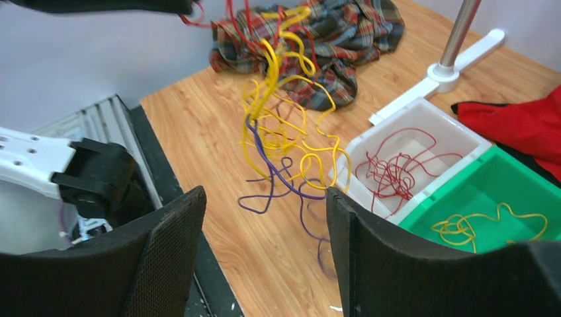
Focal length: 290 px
> Between the point at (102, 73) and the point at (109, 177), what's closest to the camera?
The point at (109, 177).
> How far is the point at (292, 57) from me, looking through this camera?
56.5 centimetres.
> Quick one: depth of the point at (456, 218)?
39.7 centimetres.
> What's the z-distance of the point at (23, 107) from the camera?
55.3 centimetres.
> how far away is the point at (102, 73) from the point at (23, 107)
15.9 centimetres.
